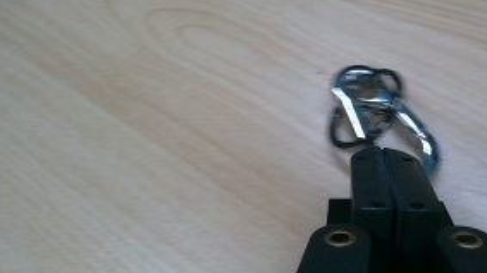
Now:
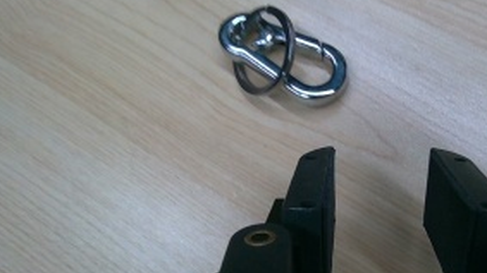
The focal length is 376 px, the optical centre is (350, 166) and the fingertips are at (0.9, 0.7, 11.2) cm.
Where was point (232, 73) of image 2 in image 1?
[330, 121]
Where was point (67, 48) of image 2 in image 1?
[164, 99]
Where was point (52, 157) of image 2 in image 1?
[137, 204]
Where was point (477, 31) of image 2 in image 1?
out of view
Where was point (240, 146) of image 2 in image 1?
[341, 194]
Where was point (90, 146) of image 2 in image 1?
[177, 193]
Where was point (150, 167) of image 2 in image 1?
[239, 214]
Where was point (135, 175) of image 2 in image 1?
[223, 224]
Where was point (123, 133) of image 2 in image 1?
[213, 178]
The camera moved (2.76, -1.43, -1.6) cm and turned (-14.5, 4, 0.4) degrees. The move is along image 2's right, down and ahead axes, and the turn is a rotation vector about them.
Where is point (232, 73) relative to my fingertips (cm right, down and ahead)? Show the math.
Same point in image 1: (330, 121)
Lens distortion: small
Corrected for the turn = (330, 121) rotated by (14.5, -4, -0.4) degrees = (300, 19)
Disparity in x = 300 - 232 = 68 px
Pixels from centre = 300 - 350 = -50 px
Depth = (focal length · move right - pixels from centre · move ahead) / disparity = (376 · 2.76 - (-50) · (-1.6)) / 68 = (1037.76 - 80) / 68 = 957.76 / 68 = 14.1 cm
Right of the camera = (x - centre x) · depth / focal length = (232 - 350) · 14.1 / 376 = -4.4 cm
Down from the camera = (y - centre y) · depth / focal length = (73 - 166) · 14.1 / 376 = -3.5 cm
Offset = (right, down, depth) - fingertips = (-4.4, -3.5, 14.1) - (0.9, 0.7, 11.2) = (-5.3, -4.2, 2.9) cm
Between the fingers? no
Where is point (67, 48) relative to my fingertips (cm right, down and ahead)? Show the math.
Same point in image 1: (164, 99)
Lens distortion: small
Corrected for the turn = (164, 99) rotated by (14.5, -4, -0.4) degrees = (111, -10)
Disparity in y = -10 - 48 = -58 px
Pixels from centre = -10 - 166 = -176 px
Depth = (focal length · move down - pixels from centre · move ahead) / disparity = (376 · (-1.43) - (-176) · (-1.6)) / (-58) = (-537.68 - 281.6) / (-58) = -819.28 / (-58) = 14.1 cm
Right of the camera = (x - centre x) · depth / focal length = (67 - 350) · 14.1 / 376 = -10.6 cm
Down from the camera = (y - centre y) · depth / focal length = (48 - 166) · 14.1 / 376 = -4.4 cm
Offset = (right, down, depth) - fingertips = (-10.6, -4.4, 14.1) - (0.9, 0.7, 11.2) = (-11.5, -5.1, 2.9) cm
Between the fingers? no
